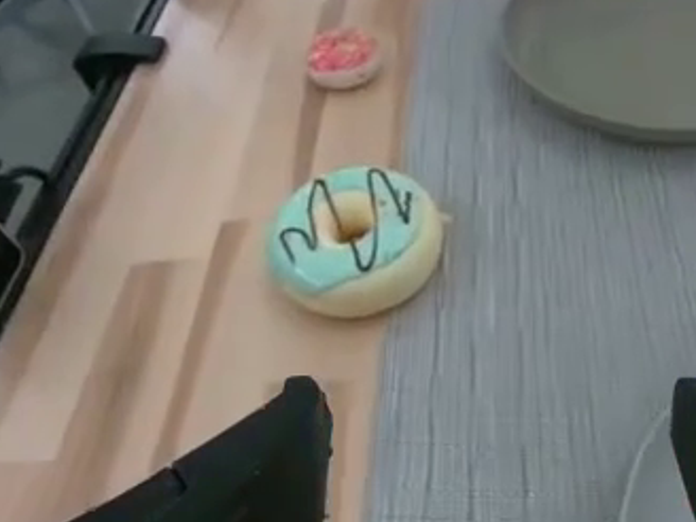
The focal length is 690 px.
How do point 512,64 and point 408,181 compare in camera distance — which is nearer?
point 408,181

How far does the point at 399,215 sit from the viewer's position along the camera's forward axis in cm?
31.7

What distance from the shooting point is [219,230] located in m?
0.38

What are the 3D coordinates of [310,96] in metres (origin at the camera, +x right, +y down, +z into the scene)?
(-0.022, -0.102, 0.439)

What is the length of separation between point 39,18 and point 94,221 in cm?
226.6

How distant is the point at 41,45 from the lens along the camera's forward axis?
2251mm

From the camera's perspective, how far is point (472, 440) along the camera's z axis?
26.9 cm

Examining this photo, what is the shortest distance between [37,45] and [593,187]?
2272mm

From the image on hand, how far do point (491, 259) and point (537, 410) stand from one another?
8.4cm

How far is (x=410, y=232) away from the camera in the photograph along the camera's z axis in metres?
0.31

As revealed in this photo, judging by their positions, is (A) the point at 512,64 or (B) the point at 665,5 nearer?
(A) the point at 512,64

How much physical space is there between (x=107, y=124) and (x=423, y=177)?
0.698 feet

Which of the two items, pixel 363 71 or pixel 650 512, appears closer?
pixel 650 512

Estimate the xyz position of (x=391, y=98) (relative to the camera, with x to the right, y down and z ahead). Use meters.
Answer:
(0.028, -0.099, 0.423)

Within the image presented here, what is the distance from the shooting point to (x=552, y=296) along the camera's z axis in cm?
30.7

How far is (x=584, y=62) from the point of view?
0.40 metres

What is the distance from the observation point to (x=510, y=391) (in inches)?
11.02
